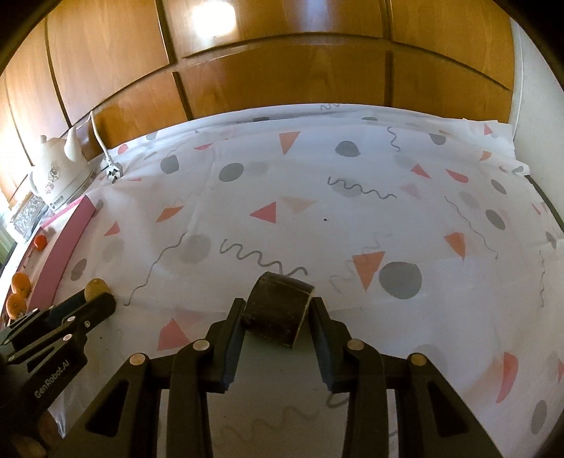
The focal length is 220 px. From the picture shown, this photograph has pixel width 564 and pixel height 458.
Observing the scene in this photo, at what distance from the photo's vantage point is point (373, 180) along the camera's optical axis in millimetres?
196

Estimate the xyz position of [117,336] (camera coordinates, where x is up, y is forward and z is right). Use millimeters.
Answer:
(-66, 117, -116)

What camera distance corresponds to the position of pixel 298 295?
0.334ft

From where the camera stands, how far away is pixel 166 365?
6.9 centimetres

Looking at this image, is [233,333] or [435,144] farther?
[435,144]

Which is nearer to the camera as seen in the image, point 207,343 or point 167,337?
point 207,343

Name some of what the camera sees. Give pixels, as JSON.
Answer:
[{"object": "white wall", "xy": [539, 106]}]

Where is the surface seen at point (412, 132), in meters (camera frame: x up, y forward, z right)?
(0.144, 0.209, 0.172)

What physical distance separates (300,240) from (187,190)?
14.9 cm

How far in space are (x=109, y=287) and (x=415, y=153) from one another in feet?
1.20

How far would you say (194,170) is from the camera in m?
0.25

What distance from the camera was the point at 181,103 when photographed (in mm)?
328

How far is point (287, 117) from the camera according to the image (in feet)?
1.09

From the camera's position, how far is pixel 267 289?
0.10 meters

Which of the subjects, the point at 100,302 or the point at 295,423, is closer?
the point at 295,423

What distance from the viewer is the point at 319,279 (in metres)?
0.14

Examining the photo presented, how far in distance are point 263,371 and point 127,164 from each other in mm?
450

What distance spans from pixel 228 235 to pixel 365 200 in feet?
0.40
